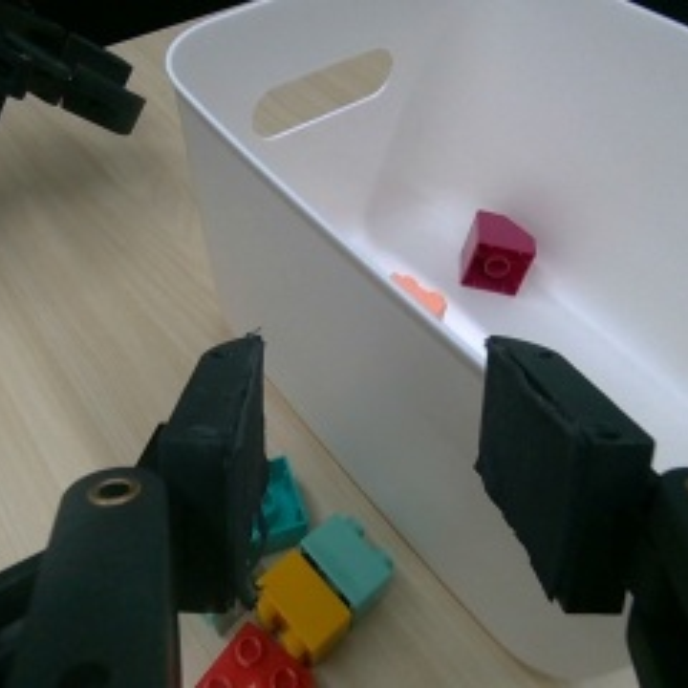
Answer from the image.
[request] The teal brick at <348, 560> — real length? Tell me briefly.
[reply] 3.1 centimetres, roughly.
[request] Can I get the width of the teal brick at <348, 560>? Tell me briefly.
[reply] It's about 2.1 centimetres across.
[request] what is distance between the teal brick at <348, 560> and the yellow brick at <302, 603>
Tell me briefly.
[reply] About 2.3 centimetres.
